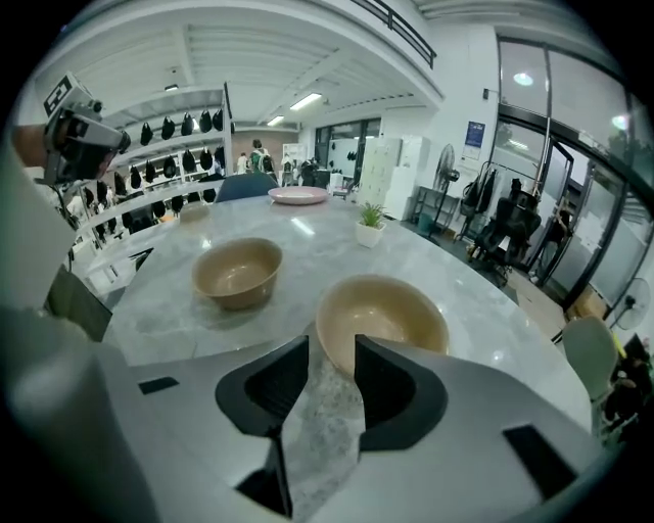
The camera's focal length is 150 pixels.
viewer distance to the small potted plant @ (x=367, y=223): 30.0 centimetres.
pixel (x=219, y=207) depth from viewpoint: 50.9 centimetres.
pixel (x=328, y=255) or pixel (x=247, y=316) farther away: Pixel (x=328, y=255).
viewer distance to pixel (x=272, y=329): 15.5 centimetres.
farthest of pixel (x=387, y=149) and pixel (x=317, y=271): Pixel (x=387, y=149).
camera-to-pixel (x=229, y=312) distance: 16.5 centimetres.
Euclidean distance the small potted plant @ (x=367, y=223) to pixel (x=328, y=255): 10.4 centimetres.
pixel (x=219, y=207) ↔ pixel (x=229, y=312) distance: 53.0 centimetres.
